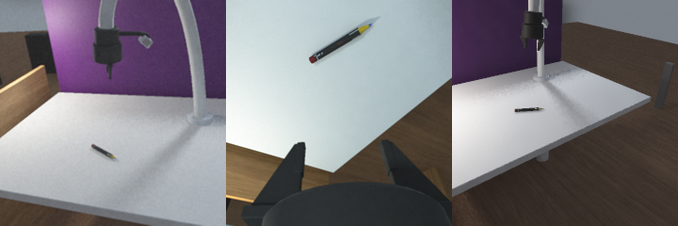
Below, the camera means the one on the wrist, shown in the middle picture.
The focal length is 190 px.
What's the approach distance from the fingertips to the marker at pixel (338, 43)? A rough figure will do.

25 centimetres from the fingertips.

